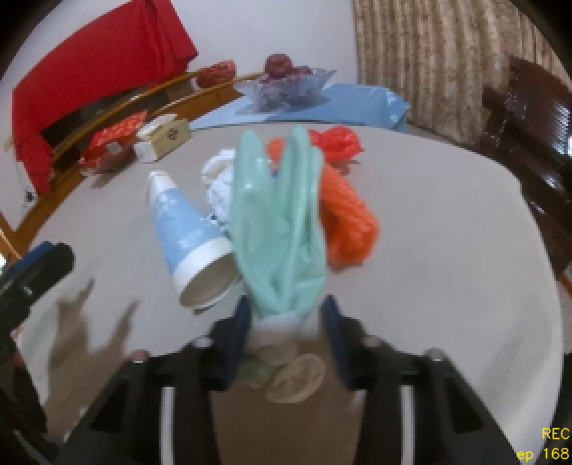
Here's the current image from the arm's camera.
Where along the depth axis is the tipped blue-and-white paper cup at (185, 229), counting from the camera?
Around 115 millimetres
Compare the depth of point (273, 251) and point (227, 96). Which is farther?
Point (227, 96)
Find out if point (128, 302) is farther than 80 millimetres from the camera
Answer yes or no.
Yes
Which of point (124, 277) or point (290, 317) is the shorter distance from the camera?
Point (290, 317)
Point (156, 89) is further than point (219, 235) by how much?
Around 630 millimetres
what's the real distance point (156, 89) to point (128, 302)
Around 1132 millimetres
